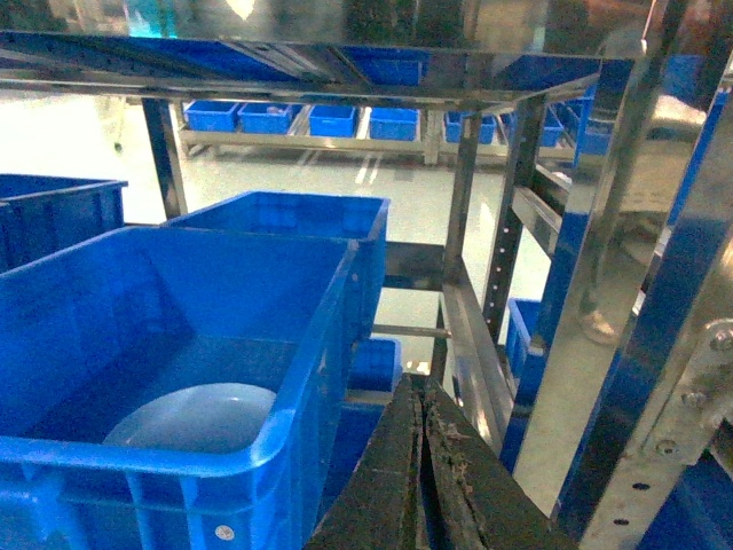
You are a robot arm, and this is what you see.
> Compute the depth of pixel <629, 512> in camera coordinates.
37.6 centimetres
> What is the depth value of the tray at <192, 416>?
50.7 centimetres
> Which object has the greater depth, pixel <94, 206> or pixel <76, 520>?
Pixel <94, 206>
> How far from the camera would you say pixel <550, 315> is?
26.6 centimetres
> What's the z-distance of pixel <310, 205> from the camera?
108.0 centimetres
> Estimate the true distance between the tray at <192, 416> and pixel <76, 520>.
27.9 centimetres
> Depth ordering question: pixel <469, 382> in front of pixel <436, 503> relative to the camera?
No
